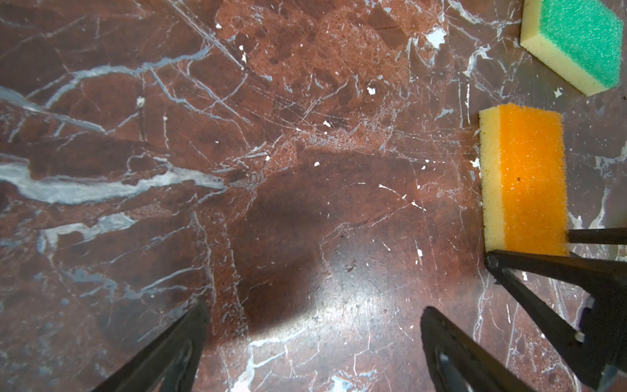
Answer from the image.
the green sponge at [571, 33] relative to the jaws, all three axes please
Right 233 mm, up 121 mm, forward 174 mm
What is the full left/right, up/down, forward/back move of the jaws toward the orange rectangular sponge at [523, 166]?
Right 165 mm, up 30 mm, forward 99 mm
